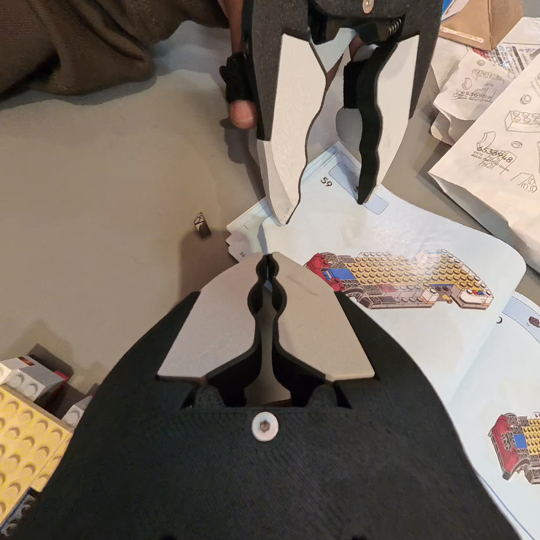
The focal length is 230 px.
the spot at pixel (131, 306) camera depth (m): 0.14
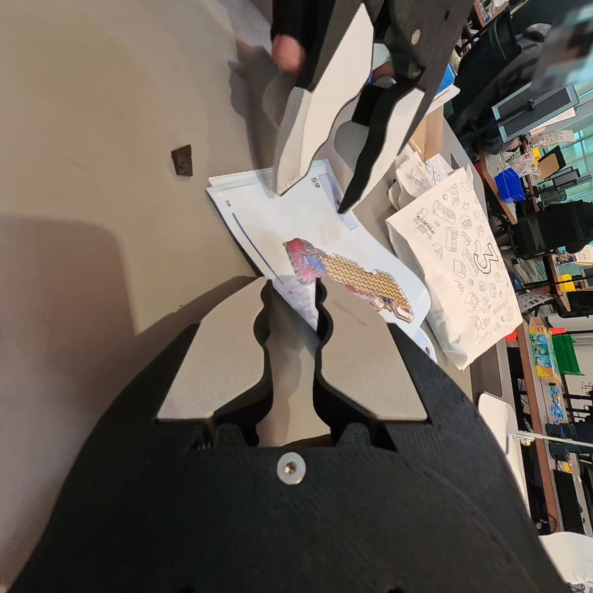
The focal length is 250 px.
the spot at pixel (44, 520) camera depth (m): 0.08
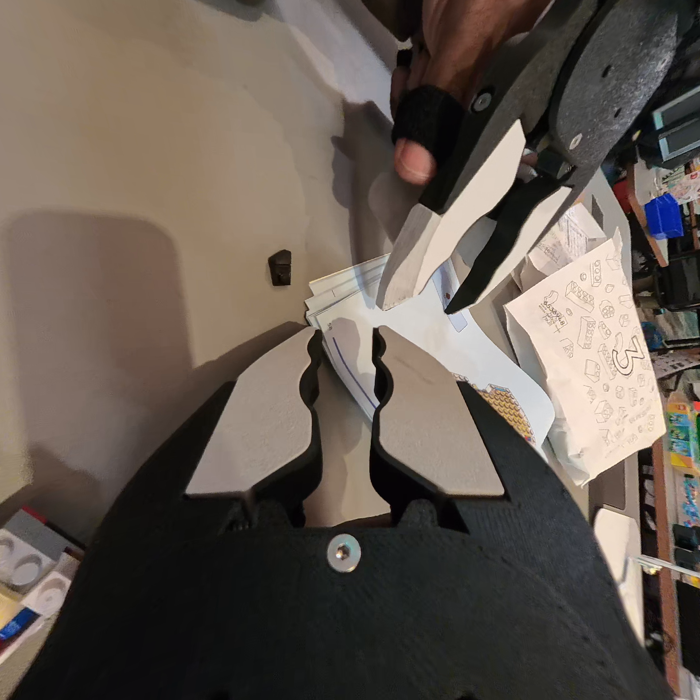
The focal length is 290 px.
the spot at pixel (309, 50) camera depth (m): 0.17
